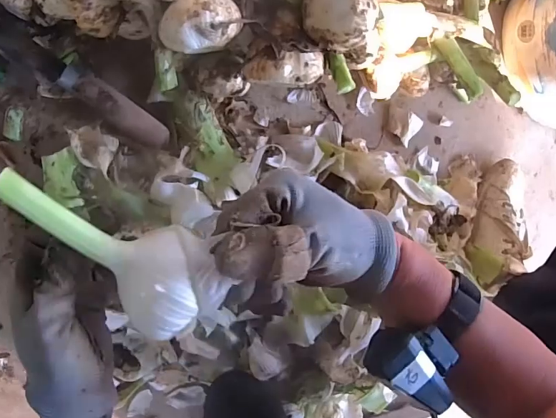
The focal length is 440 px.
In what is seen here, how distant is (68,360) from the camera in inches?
8.88

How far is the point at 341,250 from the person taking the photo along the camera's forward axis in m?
0.24

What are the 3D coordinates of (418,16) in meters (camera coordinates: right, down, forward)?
(0.123, -0.176, 0.355)

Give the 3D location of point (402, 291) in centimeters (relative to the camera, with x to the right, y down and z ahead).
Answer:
(8.1, 5.2, 27.3)

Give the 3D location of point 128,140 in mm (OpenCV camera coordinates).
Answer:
(-136, -65, 384)

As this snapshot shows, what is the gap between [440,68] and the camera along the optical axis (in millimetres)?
444

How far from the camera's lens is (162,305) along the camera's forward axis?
0.23 metres

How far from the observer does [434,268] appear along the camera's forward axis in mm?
271

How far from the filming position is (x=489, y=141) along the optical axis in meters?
0.56

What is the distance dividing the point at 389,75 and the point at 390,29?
55mm

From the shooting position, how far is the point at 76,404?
0.756 ft

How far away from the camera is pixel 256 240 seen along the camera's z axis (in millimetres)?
222

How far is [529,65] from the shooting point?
502 millimetres
